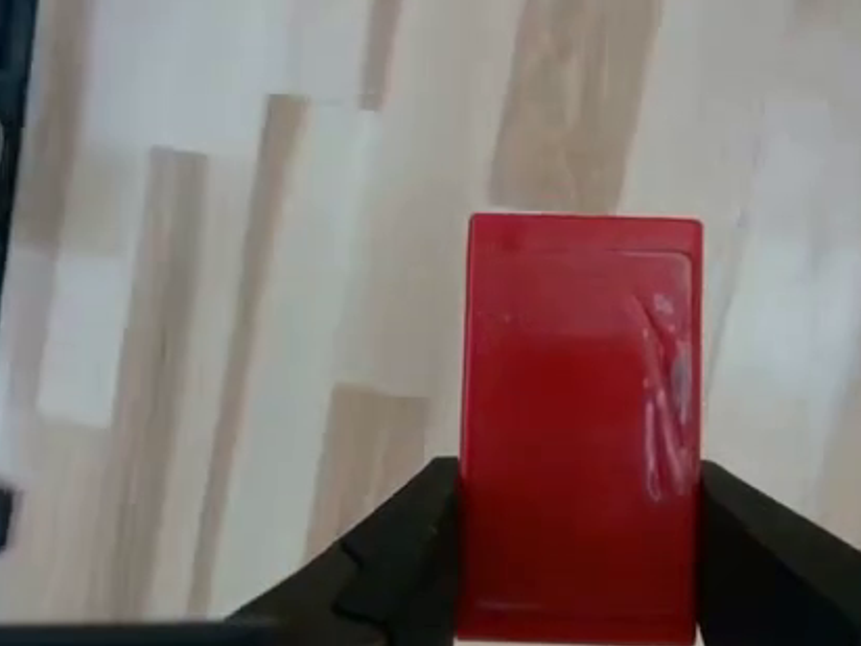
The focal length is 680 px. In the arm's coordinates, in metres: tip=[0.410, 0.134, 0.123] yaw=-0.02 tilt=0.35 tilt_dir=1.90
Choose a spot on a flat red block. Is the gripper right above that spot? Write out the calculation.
Flat red block: at (586, 391)
Where the gripper would land: (574, 487)
Offset right in the image ≈ 0.003 m
Offset up in the image ≈ 0.016 m
Image right, in the arm's axes = (cos(yaw), sin(yaw)) = (cos(-0.02), sin(-0.02)) = (1.000, -0.020)
Image up, in the arm's axes = (-sin(yaw), cos(yaw)) = (0.020, 1.000)
Move = offset right × image right + offset up × image up = 0.003 × (1.000, -0.020) + 0.016 × (0.020, 1.000) = (0.003, 0.016) m
Target = tip + move = (0.410, 0.134) + (0.003, 0.016) = (0.413, 0.150) m
Length of the move = √(0.003² + 0.016²) = 0.016 m
Lined up (within 0.02 m)? 0.016 < 0.02, so yes
